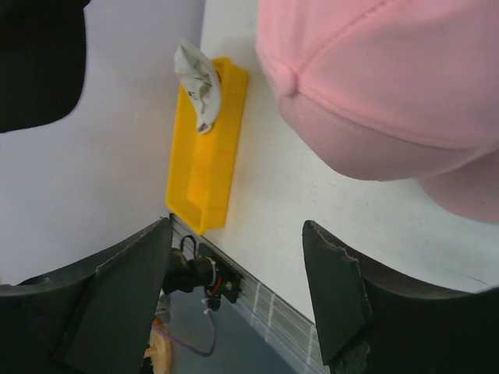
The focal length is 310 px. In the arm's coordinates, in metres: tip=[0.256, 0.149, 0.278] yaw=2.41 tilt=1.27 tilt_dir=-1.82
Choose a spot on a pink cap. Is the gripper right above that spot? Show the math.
Pink cap: pixel (385, 85)
Where the gripper would land: (469, 229)
Gap right in the image ≈ 0.056 m (measured parallel to the ground, though from here the point appears left of the landing spot)
Gap up in the image ≈ 0.061 m
Image right, in the arm's axes = (cos(yaw), sin(yaw)) = (cos(2.41), sin(2.41)) = (-0.744, 0.668)
Image up, in the arm's axes = (-sin(yaw), cos(yaw)) = (-0.668, -0.744)
Move = gap right · image right + gap up · image up = 0.056 · (-0.744, 0.668) + 0.061 · (-0.668, -0.744) = (-0.082, -0.008) m
Goal = tip + move = (0.256, 0.149) + (-0.082, -0.008) = (0.174, 0.141) m
Length of the move = √((-0.082)² + (-0.008)²) = 0.082 m
Lined up (within 0.02 m)? 0.082 ≥ 0.02, so no
